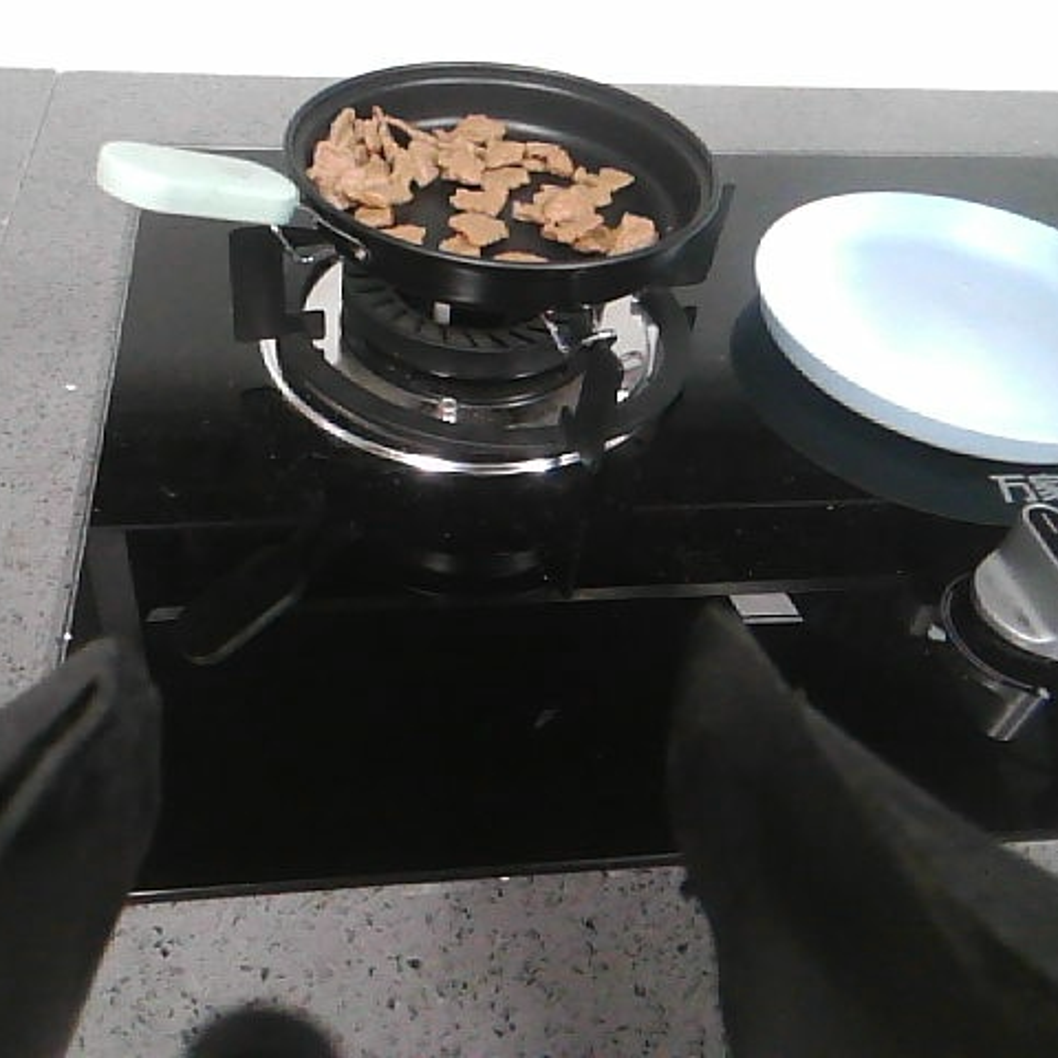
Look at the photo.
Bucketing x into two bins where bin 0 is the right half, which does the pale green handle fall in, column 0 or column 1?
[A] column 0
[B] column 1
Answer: B
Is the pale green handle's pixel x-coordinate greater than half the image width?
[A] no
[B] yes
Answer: A
